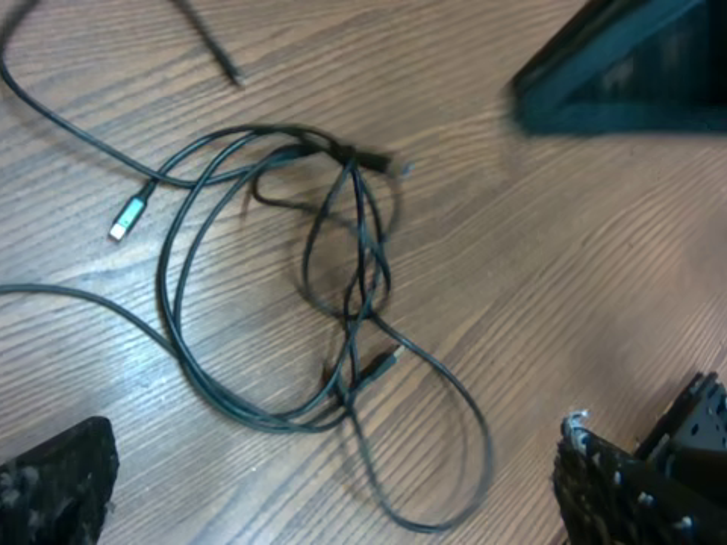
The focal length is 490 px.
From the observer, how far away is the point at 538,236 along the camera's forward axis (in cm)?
48.8

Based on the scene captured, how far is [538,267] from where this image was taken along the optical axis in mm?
479

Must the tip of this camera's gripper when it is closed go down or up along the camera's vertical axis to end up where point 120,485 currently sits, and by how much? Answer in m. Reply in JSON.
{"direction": "down", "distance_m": 0.087}

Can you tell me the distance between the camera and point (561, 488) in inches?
3.78

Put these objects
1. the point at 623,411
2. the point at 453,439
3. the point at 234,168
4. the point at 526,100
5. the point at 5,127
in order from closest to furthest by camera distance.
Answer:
the point at 526,100 → the point at 5,127 → the point at 234,168 → the point at 453,439 → the point at 623,411

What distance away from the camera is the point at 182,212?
0.319 meters

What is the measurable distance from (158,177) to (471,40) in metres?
0.355

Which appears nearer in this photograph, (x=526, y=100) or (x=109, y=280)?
(x=526, y=100)

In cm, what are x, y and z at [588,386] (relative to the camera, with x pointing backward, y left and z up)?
(-47.8, -21.5, -11.0)

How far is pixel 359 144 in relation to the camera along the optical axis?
0.406 m

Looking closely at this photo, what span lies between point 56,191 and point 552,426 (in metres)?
0.429

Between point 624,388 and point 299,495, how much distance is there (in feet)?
1.176

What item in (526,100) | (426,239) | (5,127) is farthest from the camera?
(426,239)

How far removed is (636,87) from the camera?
146 millimetres

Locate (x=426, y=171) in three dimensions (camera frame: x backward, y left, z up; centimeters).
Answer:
(-43.5, -5.5, 8.8)

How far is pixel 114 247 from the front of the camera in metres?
0.297

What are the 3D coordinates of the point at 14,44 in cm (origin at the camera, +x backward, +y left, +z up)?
(-29.3, 21.6, 14.1)

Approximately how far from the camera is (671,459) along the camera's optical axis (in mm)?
453

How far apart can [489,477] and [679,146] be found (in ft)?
1.737

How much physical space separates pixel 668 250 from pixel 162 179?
57.0 centimetres

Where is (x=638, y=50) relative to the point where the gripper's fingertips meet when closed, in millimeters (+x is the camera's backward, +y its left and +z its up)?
(-48, -83, 97)

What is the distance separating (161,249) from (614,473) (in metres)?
0.292

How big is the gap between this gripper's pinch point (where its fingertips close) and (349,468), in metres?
0.267

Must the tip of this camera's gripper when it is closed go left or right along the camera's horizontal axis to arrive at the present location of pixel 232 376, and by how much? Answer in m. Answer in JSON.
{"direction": "left", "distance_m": 0.080}

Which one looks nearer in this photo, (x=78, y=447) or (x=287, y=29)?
(x=78, y=447)

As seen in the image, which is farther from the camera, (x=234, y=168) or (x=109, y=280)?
(x=234, y=168)

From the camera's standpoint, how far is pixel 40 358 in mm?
266
